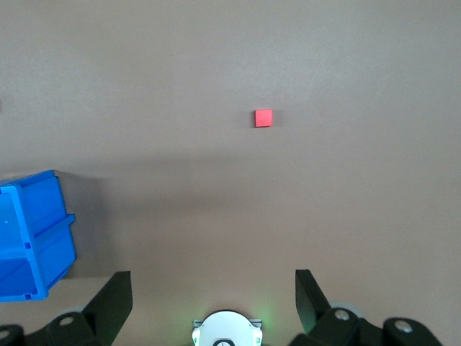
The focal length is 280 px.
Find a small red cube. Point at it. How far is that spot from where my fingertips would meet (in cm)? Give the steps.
Where the fingertips would meet: at (213, 275), depth: about 16.4 cm
Small red cube: at (263, 115), depth: about 59.3 cm
Forward = object depth - fingertip depth = 59.3 - 16.4 = 42.9 cm
Right of the fingertips: about 7.7 cm
Down from the fingertips: about -18.4 cm
Total distance = sqrt(forward^2 + right^2 + down^2) = sqrt(42.9^2 + 7.7^2 + (-18.4)^2) = 47.3 cm
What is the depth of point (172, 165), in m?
0.655
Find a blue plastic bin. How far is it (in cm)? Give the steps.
Pixel: (37, 250)
Edge pixels: (37, 174), (37, 299)
Size in pixels = 299 - 174 = 125 px
Real size: about 26.4 cm
Depth = focal length * real size / size in pixels = 280 * 26.4 / 125 = 59.1 cm
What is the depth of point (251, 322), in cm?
74.5
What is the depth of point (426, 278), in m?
0.699
